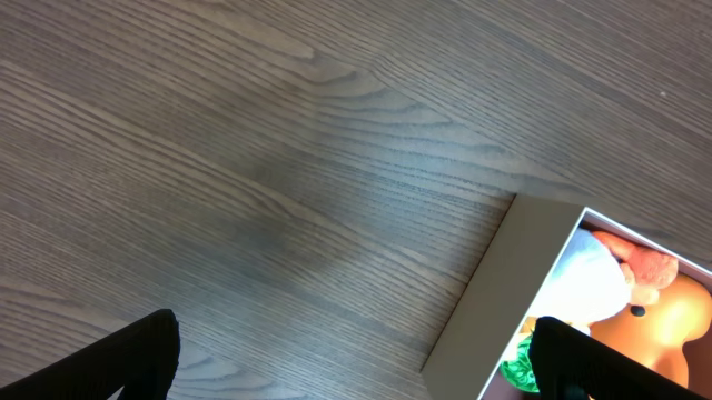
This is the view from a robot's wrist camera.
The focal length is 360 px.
Could you figure out which of pixel column 537, row 179 and pixel column 496, row 362 is farther away?
a: pixel column 496, row 362
b: pixel column 537, row 179
Answer:
b
Give the 3D distance separating pixel column 170, row 368 and pixel column 537, row 179.
a: 99.3 centimeters
b: 56.5 centimeters
c: 32.1 centimeters
Answer:
c
what depth is pixel column 170, row 368 at
a: 6.1 centimeters
b: 9.1 centimeters
Answer:
b
Measure the straight-line distance from pixel column 427, row 38 to pixel column 394, row 146.
a: 20.6 centimeters
b: 30.4 centimeters
c: 14.0 centimeters
d: 9.5 centimeters
Answer:
d
What's the depth of pixel column 394, row 146 in this frame?
a: 19.6 centimeters
b: 50.2 centimeters
c: 31.4 centimeters
Answer:
c
How far away does pixel column 478, row 257 sit from the point where this was shot?
a: 47.8 centimeters
b: 32.9 centimeters
Answer:
b
Depth to pixel column 427, row 38, please.
a: 30.6 centimeters
b: 46.2 centimeters
c: 69.8 centimeters
d: 105.4 centimeters
Answer:
a
What is the depth value of pixel column 343, row 70?
a: 66.6 centimeters
b: 45.0 centimeters
c: 98.6 centimeters
d: 30.4 centimeters
Answer:
d
